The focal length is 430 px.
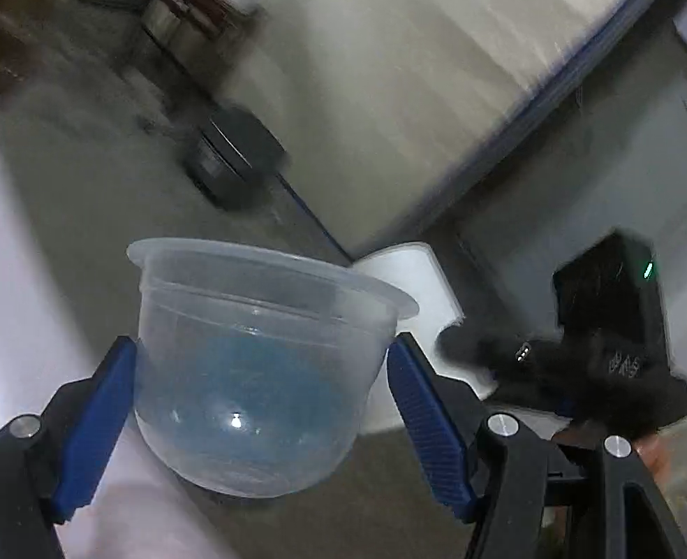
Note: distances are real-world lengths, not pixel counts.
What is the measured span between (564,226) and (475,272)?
24.83 inches

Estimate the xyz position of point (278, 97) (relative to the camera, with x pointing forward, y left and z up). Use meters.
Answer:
(1.462, 0.225, 0.664)

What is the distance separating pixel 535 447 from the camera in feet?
0.261

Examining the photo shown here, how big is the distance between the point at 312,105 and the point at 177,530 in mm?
1431

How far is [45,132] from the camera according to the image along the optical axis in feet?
2.957

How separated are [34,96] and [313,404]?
1.322 meters

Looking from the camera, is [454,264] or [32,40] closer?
[32,40]

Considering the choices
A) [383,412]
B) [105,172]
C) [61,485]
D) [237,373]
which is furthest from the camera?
[105,172]

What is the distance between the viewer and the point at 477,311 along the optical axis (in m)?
2.179

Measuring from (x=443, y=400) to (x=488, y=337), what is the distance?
0.119 metres

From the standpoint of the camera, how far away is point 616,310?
0.714ft

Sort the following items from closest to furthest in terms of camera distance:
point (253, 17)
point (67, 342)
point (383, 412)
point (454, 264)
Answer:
point (383, 412) < point (67, 342) < point (253, 17) < point (454, 264)

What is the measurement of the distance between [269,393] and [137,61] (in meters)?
1.726

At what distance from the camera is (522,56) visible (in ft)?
3.837

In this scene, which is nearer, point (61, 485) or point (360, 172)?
point (61, 485)

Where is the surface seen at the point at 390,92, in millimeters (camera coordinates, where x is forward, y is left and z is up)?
(1340, -175, 615)

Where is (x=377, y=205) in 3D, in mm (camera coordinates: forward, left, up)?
(1482, -121, 256)

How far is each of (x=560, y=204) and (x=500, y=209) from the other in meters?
0.391

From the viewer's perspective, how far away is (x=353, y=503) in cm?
95.8

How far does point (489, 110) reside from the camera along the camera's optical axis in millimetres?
1264

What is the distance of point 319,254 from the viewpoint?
1461 mm

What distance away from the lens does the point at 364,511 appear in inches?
37.99

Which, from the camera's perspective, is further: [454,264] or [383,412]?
[454,264]
